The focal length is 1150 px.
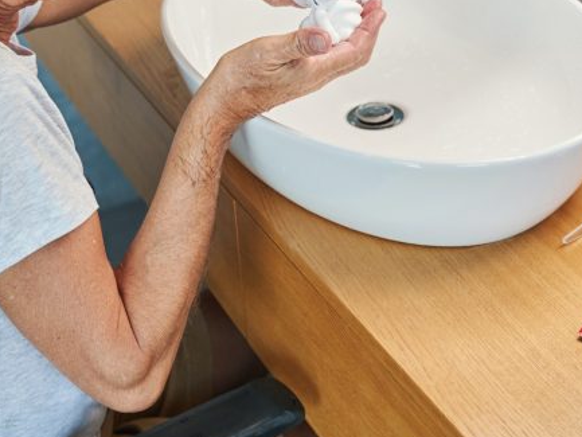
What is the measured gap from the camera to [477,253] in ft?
3.81

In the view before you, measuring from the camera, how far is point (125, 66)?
5.25ft

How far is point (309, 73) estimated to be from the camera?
1.12m

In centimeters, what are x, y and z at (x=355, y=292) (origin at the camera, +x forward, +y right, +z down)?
(112, 6, 7)

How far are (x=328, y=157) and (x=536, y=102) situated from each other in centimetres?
34

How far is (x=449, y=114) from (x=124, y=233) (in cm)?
156

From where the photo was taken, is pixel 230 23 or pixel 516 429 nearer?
pixel 516 429

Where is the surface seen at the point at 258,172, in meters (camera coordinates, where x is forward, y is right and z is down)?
(1.26, -0.04, -0.05)

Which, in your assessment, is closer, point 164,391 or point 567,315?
point 567,315

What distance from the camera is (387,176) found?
107 centimetres

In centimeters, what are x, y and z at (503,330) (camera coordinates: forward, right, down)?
(106, 19, 10)

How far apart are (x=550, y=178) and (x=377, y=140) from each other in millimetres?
305

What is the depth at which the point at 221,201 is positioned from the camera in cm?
135

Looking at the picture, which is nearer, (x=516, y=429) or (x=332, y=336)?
(x=516, y=429)

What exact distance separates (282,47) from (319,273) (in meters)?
0.22

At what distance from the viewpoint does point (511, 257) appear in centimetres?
115

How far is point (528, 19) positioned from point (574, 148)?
37 cm

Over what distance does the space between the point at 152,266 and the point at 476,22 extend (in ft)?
1.87

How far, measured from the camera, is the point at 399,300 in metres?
1.10

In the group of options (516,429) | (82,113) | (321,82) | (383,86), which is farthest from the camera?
(82,113)

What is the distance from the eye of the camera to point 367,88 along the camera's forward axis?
1446 mm

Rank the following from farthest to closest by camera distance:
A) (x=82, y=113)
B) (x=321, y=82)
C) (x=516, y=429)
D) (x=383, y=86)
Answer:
(x=82, y=113), (x=383, y=86), (x=321, y=82), (x=516, y=429)

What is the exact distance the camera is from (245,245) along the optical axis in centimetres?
133
